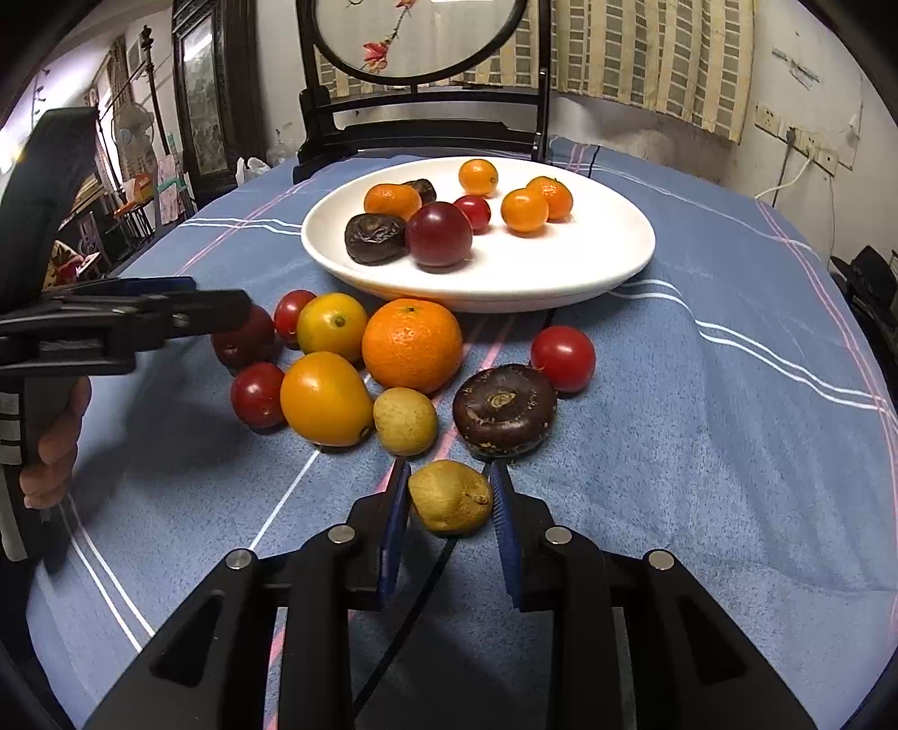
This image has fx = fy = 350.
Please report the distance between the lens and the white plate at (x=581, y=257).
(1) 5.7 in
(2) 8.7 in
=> (2)
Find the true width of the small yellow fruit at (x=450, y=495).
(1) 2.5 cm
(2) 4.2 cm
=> (1)
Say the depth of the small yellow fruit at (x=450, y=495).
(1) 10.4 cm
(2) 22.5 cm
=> (1)
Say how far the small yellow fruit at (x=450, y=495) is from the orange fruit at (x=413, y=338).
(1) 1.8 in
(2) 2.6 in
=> (2)
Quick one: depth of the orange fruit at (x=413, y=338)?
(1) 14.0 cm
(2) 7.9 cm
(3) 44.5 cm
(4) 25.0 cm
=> (1)
